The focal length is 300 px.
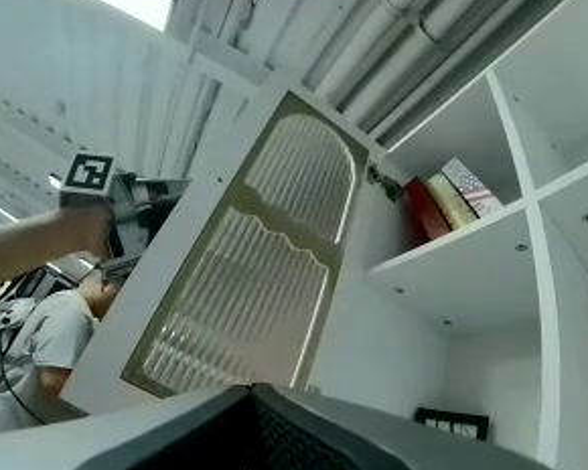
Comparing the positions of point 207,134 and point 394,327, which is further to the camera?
point 207,134

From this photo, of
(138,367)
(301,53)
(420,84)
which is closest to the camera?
(138,367)

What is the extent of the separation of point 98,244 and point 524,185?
483 mm

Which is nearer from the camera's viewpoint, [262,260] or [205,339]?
[205,339]

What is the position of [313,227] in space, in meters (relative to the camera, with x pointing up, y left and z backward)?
(0.011, -0.031, -0.485)

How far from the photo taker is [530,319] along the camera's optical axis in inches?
16.02

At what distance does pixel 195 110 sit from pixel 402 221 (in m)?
1.819

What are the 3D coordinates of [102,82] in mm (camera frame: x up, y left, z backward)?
(1182, 1425, -1916)

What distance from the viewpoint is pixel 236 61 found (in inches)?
57.74

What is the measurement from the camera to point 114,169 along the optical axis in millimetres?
332

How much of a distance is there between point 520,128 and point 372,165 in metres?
0.299

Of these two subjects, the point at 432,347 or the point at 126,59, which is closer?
the point at 432,347

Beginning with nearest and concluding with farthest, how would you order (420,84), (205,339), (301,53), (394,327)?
1. (205,339)
2. (394,327)
3. (420,84)
4. (301,53)

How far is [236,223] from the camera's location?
42.4cm

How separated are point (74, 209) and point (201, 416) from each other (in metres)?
0.345

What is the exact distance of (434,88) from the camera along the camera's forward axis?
106.3 cm

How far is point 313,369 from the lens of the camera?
15.36 inches

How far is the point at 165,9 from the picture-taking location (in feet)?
3.506

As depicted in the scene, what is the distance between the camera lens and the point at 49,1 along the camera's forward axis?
138.6 centimetres

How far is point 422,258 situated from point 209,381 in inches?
12.38

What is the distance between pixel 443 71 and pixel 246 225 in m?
1.015

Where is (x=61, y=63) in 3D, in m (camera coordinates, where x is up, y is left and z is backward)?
(1.377, 1.785, -1.824)

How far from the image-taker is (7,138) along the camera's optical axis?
2661mm
